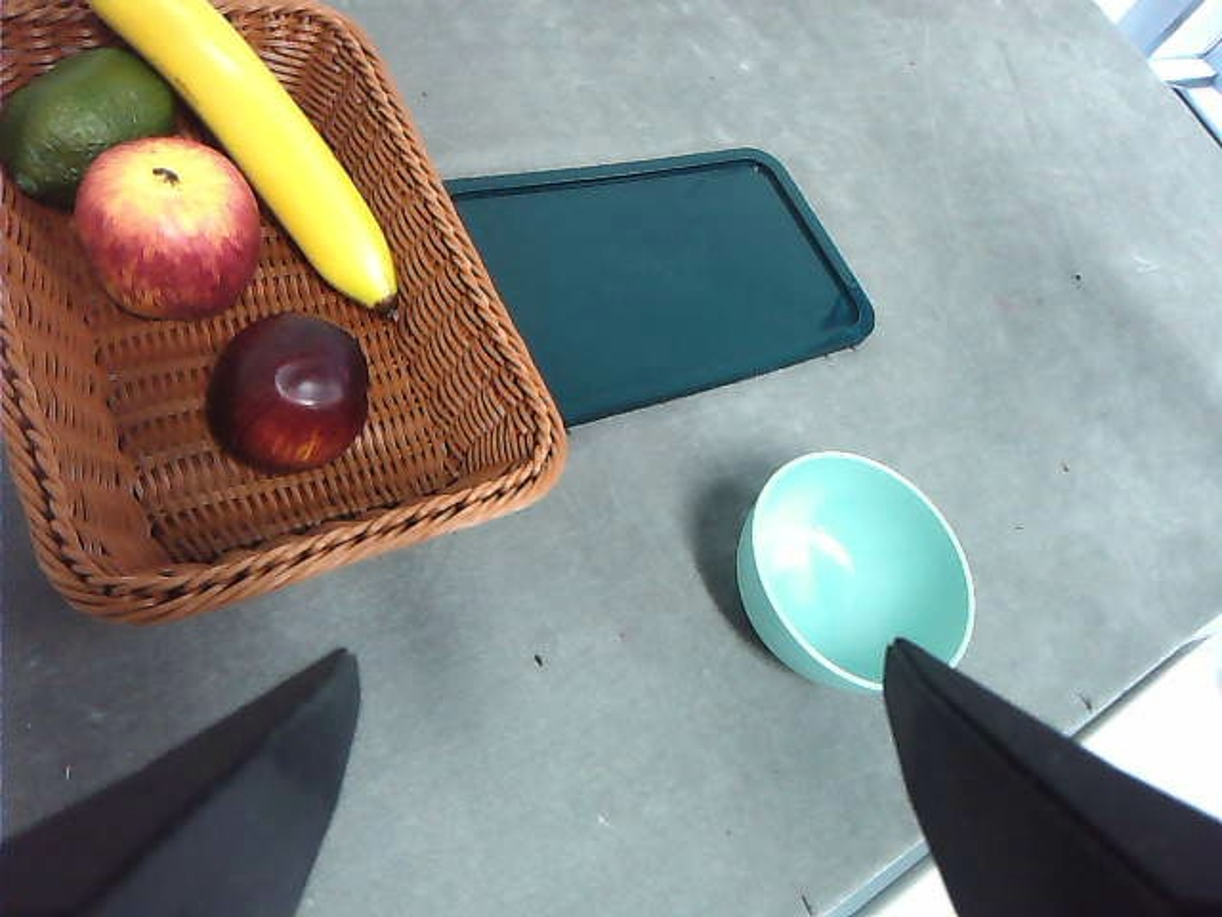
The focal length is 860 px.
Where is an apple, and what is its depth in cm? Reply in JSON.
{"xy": [170, 222], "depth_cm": 34.0}
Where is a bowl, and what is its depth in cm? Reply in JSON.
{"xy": [858, 568], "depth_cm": 46.8}
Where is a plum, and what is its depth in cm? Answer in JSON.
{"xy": [287, 392], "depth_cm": 33.3}
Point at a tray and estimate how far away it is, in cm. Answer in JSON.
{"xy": [661, 279], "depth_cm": 52.4}
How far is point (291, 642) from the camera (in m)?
0.356
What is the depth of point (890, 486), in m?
0.448
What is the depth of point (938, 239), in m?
0.651
